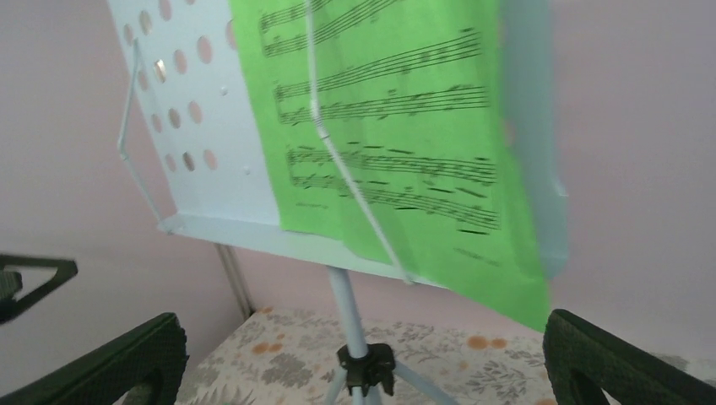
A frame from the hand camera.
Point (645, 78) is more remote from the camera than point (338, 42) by 29.1 cm.
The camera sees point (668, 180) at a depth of 51.1 cm.
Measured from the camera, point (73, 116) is 68.9 cm away.
